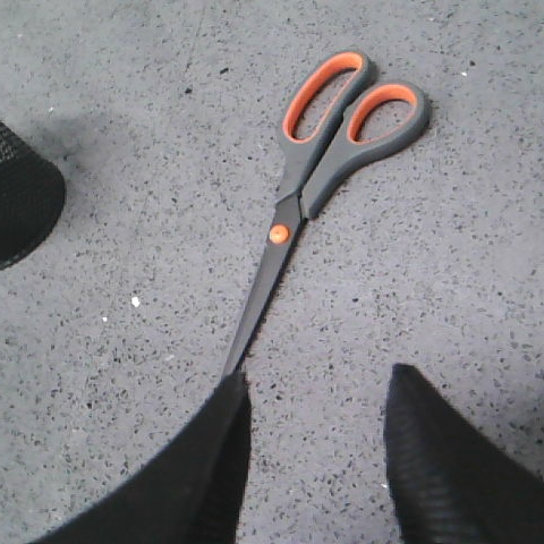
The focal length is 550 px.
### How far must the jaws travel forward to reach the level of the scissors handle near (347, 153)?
19.6 centimetres

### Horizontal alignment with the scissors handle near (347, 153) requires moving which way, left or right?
right

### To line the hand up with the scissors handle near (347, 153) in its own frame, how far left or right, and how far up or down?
1.6 centimetres right, 2.1 centimetres up

